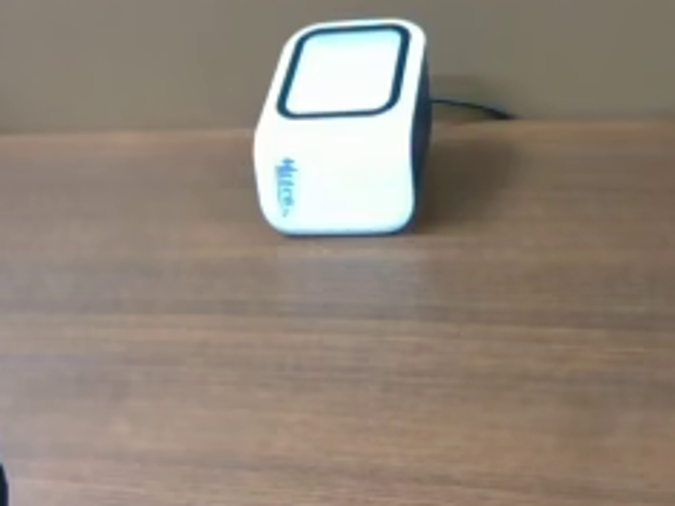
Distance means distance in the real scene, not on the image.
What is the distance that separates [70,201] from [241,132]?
129 mm

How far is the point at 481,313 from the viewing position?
1.455ft

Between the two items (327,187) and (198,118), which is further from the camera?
(198,118)

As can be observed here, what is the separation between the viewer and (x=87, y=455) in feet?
1.33

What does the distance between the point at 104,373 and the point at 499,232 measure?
21.1 centimetres

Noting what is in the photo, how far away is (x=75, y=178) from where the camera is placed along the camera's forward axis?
0.66 meters

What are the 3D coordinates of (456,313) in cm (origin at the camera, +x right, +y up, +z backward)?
(5.8, -2.8, -44.7)

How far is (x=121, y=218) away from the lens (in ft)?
1.94

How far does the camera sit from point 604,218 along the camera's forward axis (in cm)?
49.6

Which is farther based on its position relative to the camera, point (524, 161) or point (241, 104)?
point (241, 104)

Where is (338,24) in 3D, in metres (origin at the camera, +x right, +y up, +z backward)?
(0.002, 0.142, -0.569)

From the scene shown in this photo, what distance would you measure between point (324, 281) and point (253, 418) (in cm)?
10.3

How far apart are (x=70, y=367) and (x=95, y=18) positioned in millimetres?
315

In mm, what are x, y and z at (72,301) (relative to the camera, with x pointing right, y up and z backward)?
(-137, -24, -516)

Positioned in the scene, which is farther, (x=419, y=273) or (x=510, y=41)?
(x=510, y=41)

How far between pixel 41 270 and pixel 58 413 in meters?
0.14

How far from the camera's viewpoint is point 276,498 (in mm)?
366

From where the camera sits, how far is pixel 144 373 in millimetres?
451

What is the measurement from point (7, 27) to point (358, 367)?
0.44 meters

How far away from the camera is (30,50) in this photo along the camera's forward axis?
712 mm

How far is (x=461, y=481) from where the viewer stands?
355mm

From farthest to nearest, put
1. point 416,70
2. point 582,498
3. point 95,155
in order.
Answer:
point 95,155 → point 416,70 → point 582,498

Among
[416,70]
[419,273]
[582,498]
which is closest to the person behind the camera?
[582,498]
